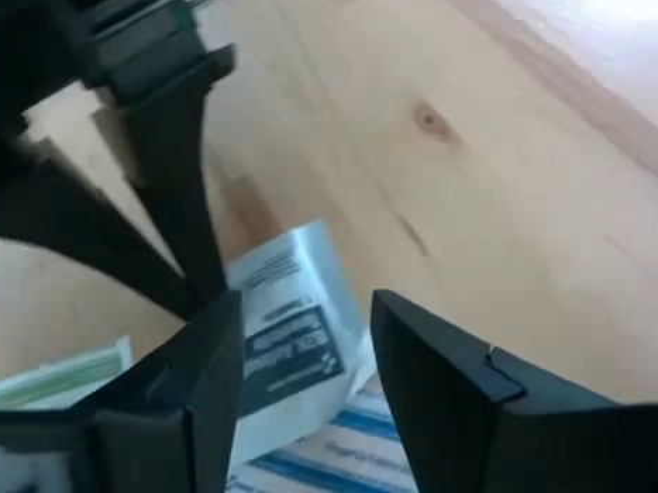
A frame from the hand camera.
The z-distance from the camera to the striped strip seen at x=319, y=473 is 118 millimetres.
For the fingers to line up with the striped strip seen at x=319, y=473, the hand should shift 1 millimetre right.
Measured in the wrist cam image, the striped strip seen at x=319, y=473's vertical distance from the end effector's aim line is 43 millimetres down.
